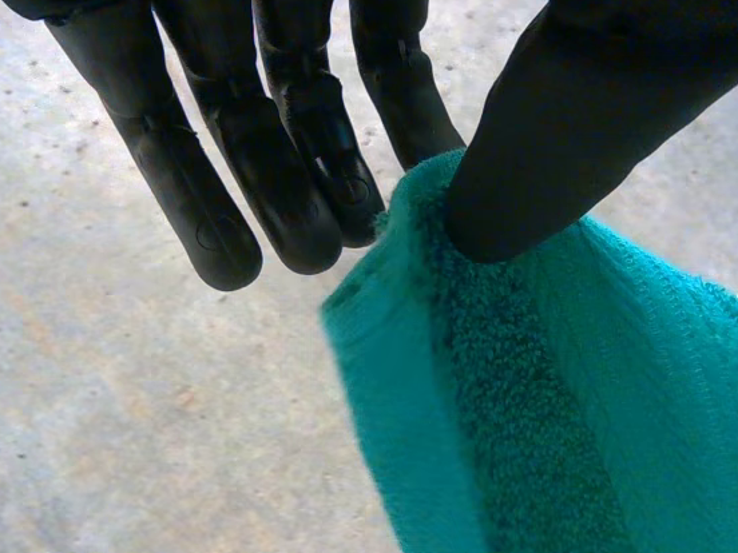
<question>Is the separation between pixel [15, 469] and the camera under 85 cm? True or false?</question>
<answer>true</answer>
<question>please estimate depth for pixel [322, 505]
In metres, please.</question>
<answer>0.705 m, roughly.</answer>
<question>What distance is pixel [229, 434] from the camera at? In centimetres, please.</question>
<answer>69.6 cm.</answer>
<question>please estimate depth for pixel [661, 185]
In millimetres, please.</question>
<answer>Around 897 mm.</answer>
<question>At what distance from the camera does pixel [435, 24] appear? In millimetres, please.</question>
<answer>About 856 mm from the camera.</answer>
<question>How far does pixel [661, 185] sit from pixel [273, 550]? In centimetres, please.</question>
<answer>~84.1 cm</answer>
